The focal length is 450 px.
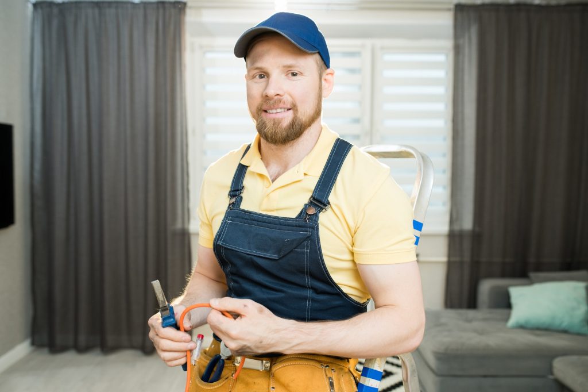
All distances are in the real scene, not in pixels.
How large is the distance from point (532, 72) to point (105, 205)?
11.1 feet

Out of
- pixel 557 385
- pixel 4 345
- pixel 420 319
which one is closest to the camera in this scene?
pixel 420 319

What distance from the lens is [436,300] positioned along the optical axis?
3691 millimetres

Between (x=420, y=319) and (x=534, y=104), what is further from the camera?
(x=534, y=104)

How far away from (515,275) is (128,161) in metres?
3.10

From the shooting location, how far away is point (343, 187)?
1.09m

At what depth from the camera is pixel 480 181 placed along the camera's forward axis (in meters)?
3.54

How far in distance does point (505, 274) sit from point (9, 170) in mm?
3652

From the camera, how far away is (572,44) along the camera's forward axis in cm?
350

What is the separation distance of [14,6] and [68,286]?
79.4 inches

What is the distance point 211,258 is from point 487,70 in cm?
299

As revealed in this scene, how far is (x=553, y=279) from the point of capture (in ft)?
10.5

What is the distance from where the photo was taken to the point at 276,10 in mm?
3451

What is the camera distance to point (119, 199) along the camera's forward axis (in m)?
3.37

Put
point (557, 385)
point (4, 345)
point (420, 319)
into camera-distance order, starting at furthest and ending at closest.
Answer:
point (4, 345) → point (557, 385) → point (420, 319)

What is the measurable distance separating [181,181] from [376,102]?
168 centimetres

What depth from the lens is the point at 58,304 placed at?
3404 millimetres

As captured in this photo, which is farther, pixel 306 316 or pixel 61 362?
pixel 61 362

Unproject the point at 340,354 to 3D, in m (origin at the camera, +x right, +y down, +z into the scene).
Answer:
(0.10, 0.34, 0.99)

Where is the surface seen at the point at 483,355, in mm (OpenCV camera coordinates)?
(1051, 883, 2518)

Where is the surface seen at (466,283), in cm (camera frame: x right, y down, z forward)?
(135, 68, 355)

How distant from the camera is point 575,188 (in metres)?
3.56
